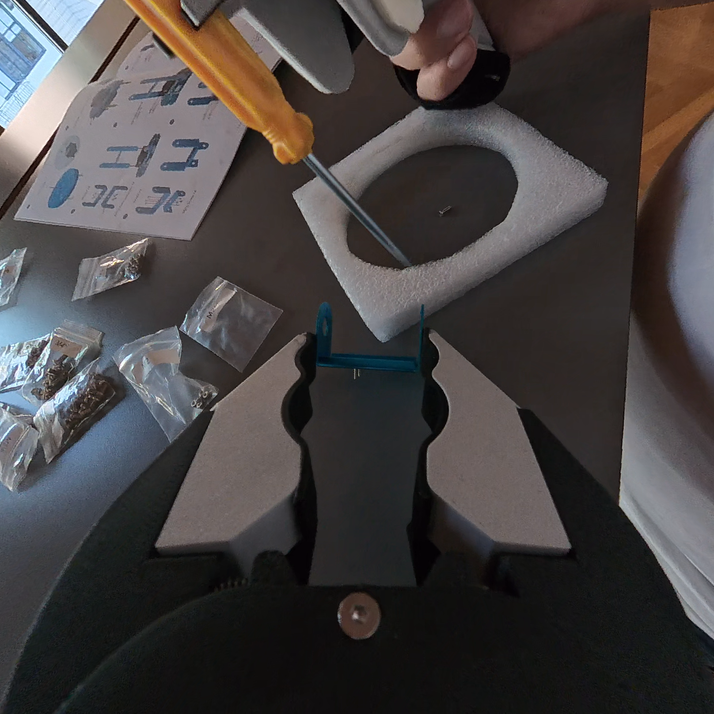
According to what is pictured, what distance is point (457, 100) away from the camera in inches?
7.22

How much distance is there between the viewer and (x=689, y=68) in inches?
55.75

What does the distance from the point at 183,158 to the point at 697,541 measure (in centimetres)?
41.3

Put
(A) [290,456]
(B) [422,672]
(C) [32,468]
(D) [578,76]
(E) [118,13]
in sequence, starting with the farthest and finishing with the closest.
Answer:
(E) [118,13] > (C) [32,468] > (D) [578,76] > (A) [290,456] > (B) [422,672]

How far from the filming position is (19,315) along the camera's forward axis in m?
0.31

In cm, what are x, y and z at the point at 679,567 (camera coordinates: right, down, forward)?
(16.8, 10.9, 17.5)

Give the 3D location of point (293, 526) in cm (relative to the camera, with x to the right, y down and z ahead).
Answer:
(-1.3, 3.5, 7.2)

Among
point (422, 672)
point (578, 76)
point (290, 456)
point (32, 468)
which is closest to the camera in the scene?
point (422, 672)

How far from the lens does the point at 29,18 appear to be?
2.88 m

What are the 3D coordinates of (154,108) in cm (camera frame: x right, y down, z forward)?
(-18.8, -23.2, 34.8)

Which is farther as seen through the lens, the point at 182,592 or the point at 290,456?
the point at 290,456

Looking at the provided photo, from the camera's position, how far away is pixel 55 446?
22.8 cm

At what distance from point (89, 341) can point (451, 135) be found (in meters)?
0.27

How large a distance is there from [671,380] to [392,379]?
11.2cm

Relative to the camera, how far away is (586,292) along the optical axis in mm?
146

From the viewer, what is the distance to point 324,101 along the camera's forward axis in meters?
0.27

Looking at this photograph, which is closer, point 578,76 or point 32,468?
point 578,76

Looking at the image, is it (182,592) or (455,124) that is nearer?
(182,592)

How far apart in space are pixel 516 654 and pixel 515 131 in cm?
21.6

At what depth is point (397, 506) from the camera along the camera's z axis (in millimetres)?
141

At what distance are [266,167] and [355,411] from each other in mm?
203

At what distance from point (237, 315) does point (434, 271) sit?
0.388ft

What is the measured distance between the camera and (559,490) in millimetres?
69
